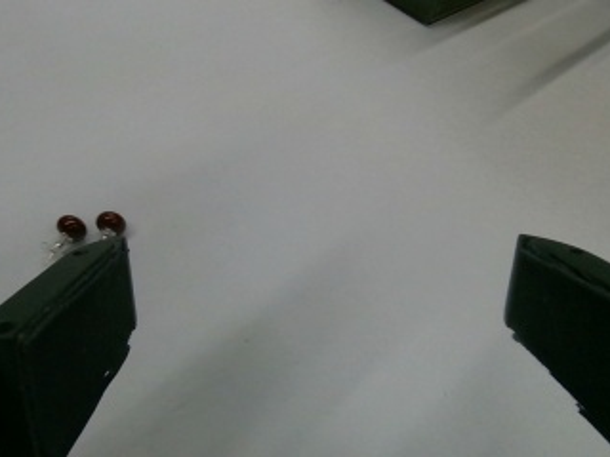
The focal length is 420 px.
**What is the distance between the camera and the point at (178,158)?
A: 19cm B: 31cm**
A

**From the camera, how far is the point at (239,200)?
A: 19cm B: 9cm**
A

**the point at (262,315) or the point at (578,189) nearer to camera
A: the point at (578,189) B: the point at (262,315)**
B

**What distance separates the point at (330,229) from the camera?
A: 109cm B: 18cm C: 33cm D: 60cm**
B

